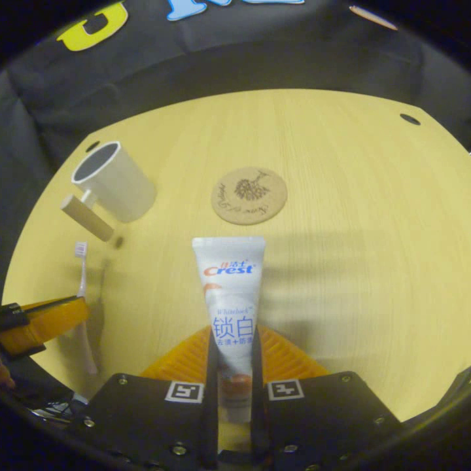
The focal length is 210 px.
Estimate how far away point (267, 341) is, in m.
0.116
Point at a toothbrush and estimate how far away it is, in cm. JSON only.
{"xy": [91, 368], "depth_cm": 15.7}
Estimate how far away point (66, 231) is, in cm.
29.9
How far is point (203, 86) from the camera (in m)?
0.394
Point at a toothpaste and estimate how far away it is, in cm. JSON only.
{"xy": [230, 256], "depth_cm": 11.3}
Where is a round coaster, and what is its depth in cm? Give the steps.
Position in the image: (250, 190)
Opposite edges: (211, 195), (286, 195)
Apparent size = 286 - 211 = 75 px
Actual size ≈ 8.9 cm
Distance from the camera = focal length · actual size / apparent size = 210 · 8.9 / 75 = 24.9 cm
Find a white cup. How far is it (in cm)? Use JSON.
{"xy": [111, 180], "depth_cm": 19.7}
